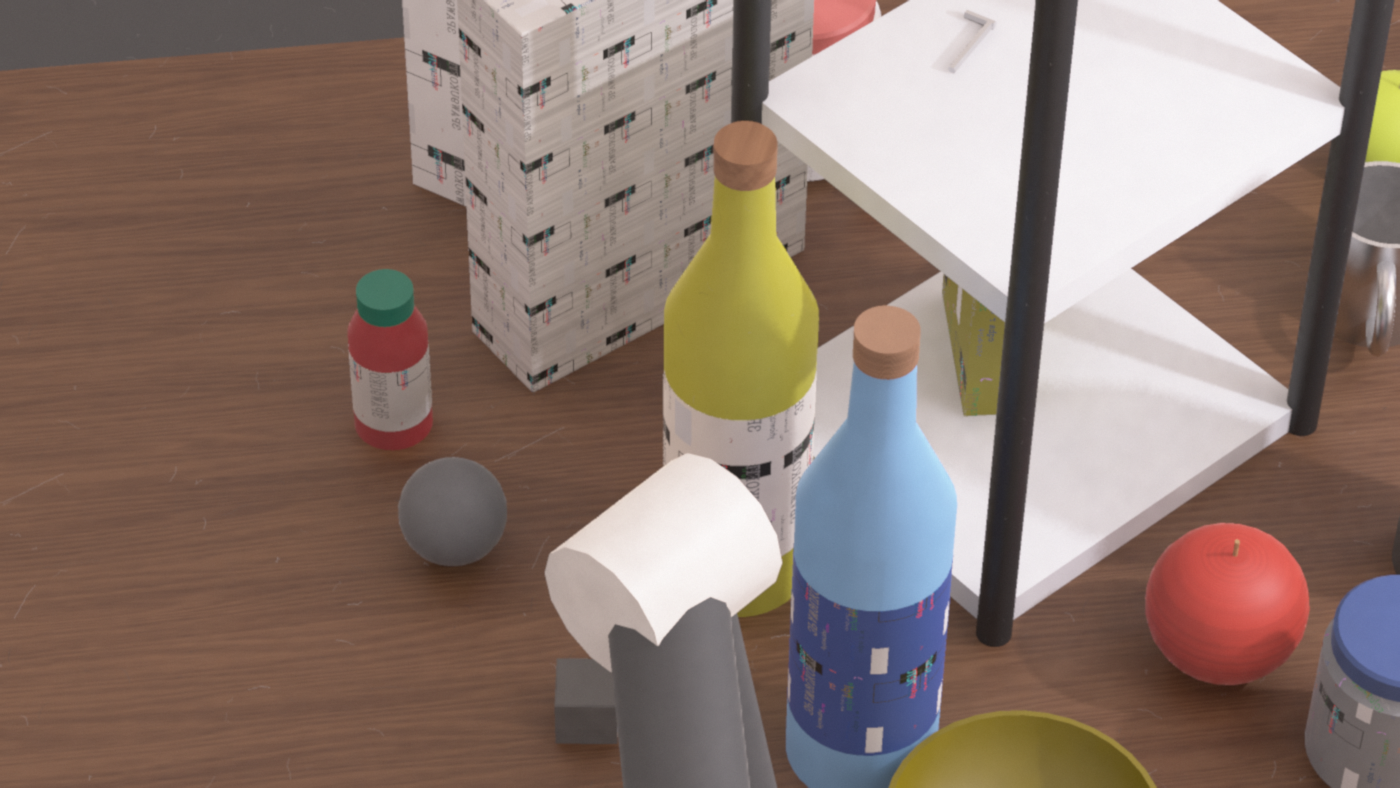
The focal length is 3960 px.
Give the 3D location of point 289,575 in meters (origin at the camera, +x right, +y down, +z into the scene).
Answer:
(-0.214, 0.095, 2.069)

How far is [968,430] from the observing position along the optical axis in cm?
212.0

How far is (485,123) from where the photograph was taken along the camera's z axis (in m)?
2.052

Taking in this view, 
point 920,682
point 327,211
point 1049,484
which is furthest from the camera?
point 327,211

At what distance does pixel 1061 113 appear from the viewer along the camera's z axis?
5.809 feet

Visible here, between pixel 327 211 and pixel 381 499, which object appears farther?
pixel 327 211

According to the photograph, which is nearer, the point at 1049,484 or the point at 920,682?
the point at 920,682

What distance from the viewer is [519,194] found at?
6.747 feet

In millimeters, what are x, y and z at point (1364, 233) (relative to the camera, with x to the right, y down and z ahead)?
(371, -90, 2215)

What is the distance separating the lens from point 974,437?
2.116 metres

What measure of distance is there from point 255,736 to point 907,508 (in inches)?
15.00

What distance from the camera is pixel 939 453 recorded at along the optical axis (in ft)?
6.917

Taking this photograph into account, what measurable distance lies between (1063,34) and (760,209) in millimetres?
203

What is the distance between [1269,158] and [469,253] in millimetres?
452

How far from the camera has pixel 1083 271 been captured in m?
1.891

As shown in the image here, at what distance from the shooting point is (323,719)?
6.574 ft

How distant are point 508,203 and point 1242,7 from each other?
0.543 meters
